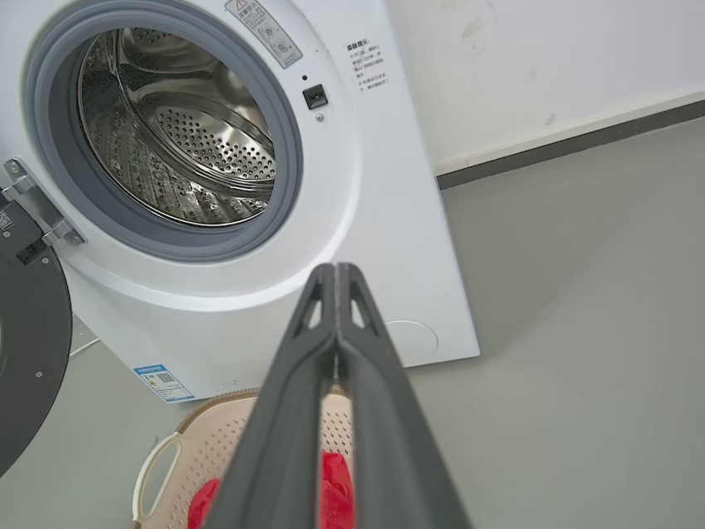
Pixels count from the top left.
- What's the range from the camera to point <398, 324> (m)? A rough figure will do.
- 0.61 meters
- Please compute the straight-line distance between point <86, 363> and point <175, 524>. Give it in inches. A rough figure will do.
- 29 inches
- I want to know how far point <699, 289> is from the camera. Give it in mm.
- 653 millimeters
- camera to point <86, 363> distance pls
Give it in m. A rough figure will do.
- 1.08 meters
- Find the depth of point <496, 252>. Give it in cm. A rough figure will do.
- 87 centimeters
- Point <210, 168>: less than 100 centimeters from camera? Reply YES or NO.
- YES
